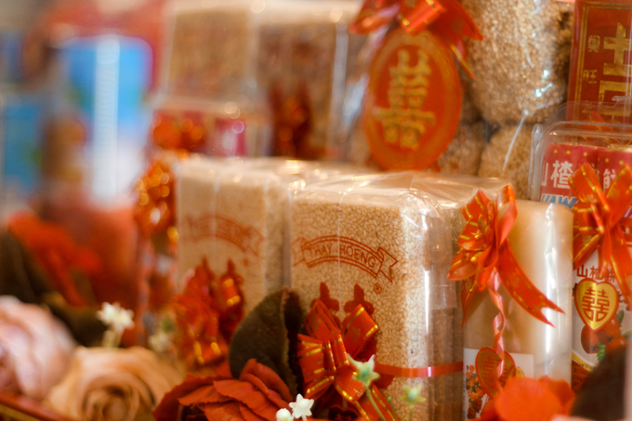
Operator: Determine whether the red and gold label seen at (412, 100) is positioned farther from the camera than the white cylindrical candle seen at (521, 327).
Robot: Yep
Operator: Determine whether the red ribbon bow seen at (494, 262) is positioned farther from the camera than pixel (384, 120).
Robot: Nope
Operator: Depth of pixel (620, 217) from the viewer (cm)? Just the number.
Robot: 58.7
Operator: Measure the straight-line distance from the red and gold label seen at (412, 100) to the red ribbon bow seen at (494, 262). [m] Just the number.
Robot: 0.188
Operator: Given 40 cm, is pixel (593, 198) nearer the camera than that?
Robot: Nope
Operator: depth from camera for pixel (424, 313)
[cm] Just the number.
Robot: 62.1
